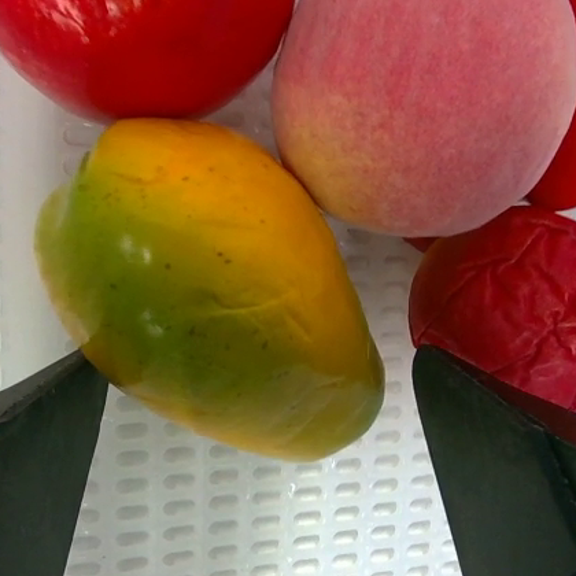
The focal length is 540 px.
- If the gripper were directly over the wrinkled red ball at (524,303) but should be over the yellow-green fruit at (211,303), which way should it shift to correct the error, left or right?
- left
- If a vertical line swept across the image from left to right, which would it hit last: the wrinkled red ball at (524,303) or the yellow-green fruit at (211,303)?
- the wrinkled red ball
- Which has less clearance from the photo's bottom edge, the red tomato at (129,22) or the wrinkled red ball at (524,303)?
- the wrinkled red ball
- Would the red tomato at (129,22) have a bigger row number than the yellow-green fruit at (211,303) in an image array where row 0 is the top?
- no
